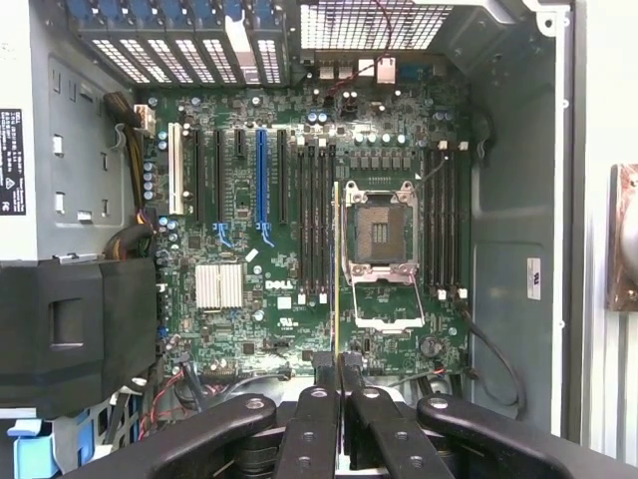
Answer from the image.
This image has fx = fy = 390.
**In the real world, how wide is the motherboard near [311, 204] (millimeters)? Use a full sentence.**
Edge to edge, the motherboard near [311, 204] spans 305 millimeters.

